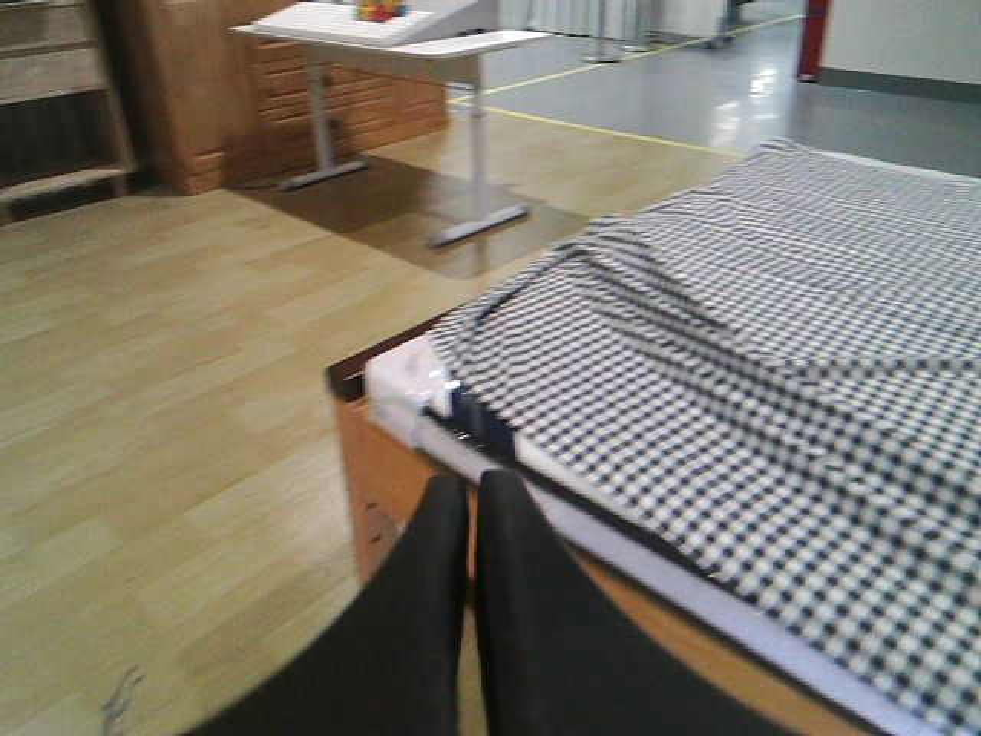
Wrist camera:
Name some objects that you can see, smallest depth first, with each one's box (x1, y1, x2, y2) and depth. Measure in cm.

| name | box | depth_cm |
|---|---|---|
| black and white striped cloth | [431, 141, 981, 736] | 94.4 |
| wooden shelf | [0, 167, 130, 204] | 316.6 |
| wooden cabinet | [109, 0, 448, 193] | 320.0 |
| wooden cabinet | [0, 0, 133, 218] | 334.6 |

